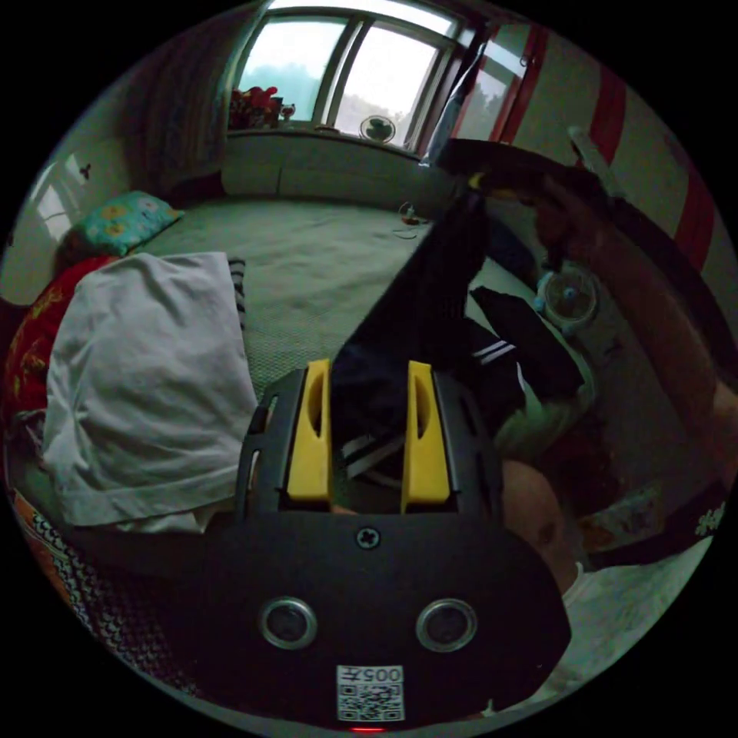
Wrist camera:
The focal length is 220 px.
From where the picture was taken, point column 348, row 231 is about 106cm away.
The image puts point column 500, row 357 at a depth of 59cm.
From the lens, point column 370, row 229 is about 116cm away.
